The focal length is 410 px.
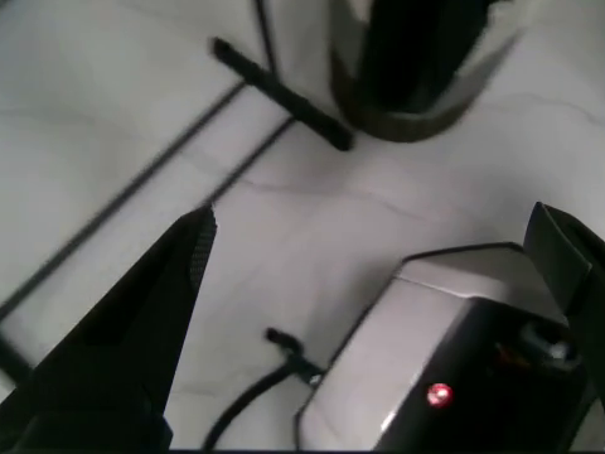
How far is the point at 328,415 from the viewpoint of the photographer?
1.501ft

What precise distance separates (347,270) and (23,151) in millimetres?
701

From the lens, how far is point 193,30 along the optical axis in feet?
3.144

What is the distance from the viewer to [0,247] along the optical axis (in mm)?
816

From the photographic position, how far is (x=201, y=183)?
834mm

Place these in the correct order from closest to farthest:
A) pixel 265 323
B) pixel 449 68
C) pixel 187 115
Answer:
1. pixel 449 68
2. pixel 265 323
3. pixel 187 115

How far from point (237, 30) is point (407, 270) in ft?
2.394

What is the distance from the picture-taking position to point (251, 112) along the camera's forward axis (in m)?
0.879

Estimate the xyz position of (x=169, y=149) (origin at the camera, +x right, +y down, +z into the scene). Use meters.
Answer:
(-0.269, -0.157, 0.860)

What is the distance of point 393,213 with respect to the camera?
788 mm

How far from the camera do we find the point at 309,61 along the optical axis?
91.3 centimetres

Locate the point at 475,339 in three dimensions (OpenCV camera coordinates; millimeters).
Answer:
(207, 136, 473)

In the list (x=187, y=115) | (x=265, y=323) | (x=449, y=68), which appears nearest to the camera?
(x=449, y=68)

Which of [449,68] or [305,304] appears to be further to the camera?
[305,304]

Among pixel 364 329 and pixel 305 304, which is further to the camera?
pixel 305 304

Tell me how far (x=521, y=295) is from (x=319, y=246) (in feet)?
1.258

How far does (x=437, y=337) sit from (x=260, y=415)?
0.371m

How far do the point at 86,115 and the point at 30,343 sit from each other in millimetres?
464

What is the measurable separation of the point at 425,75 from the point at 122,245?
0.635 m

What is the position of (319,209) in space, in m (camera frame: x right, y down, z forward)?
(0.034, -0.032, 0.802)

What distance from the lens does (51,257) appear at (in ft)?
2.632

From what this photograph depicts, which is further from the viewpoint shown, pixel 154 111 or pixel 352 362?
pixel 154 111

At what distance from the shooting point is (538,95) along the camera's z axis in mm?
848
